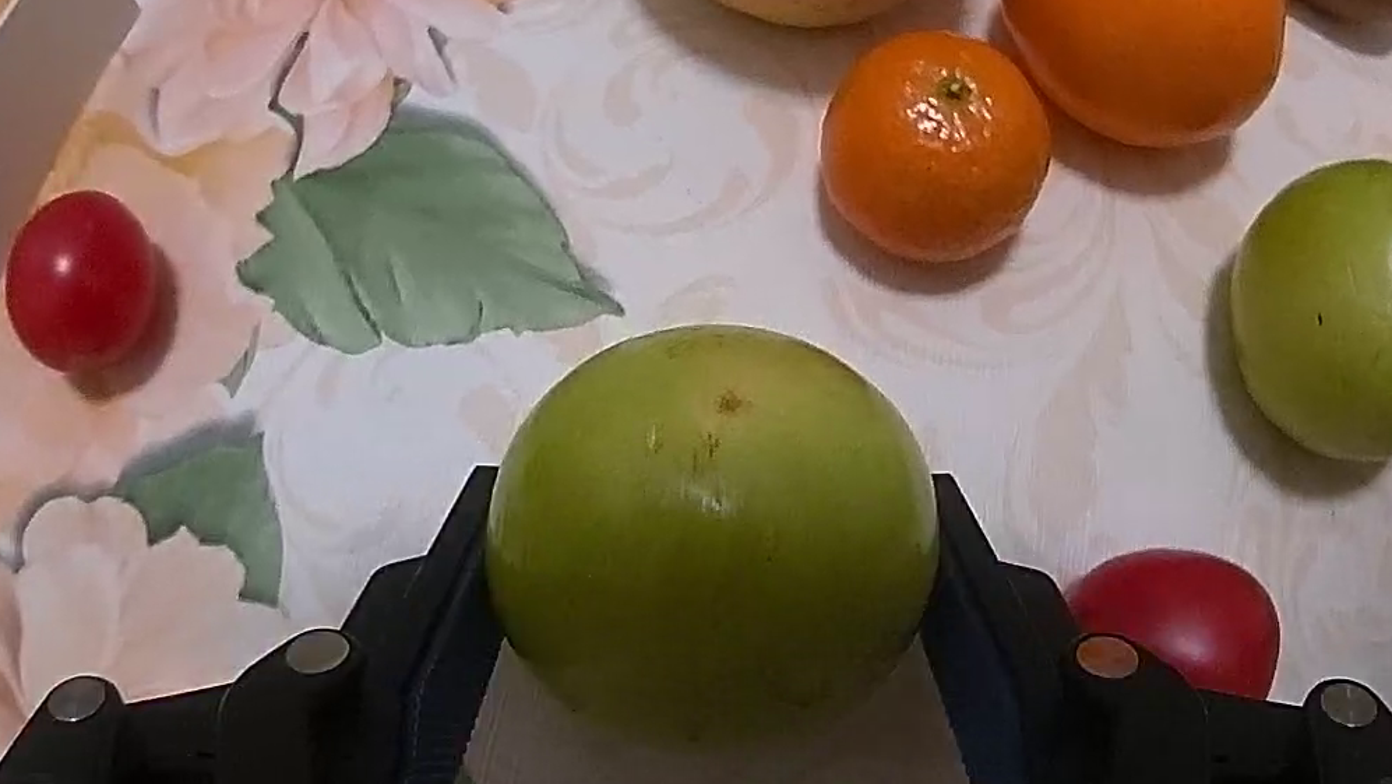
Q: what depth is the round fruit at column 709, row 514 at
(in cm) Digits only.
A: 7.6
Q: From this photo, how wide is the round fruit at column 709, row 514? (in cm) Digits only.
A: 4.8
